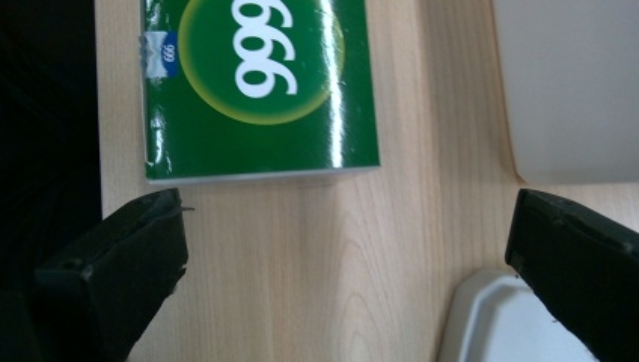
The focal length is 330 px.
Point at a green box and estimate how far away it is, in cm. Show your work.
Pixel: (259, 106)
Opposite edges: (145, 92), (371, 83)
Apparent size = sqrt((371 - 145)^2 + (92 - 83)^2) = 226 px
Actual size ≈ 7.3 cm
Depth = focal length * actual size / apparent size = 330 * 7.3 / 226 = 10.7 cm
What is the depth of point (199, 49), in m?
0.102
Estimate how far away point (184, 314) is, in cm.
16.7
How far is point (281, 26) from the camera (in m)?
0.106
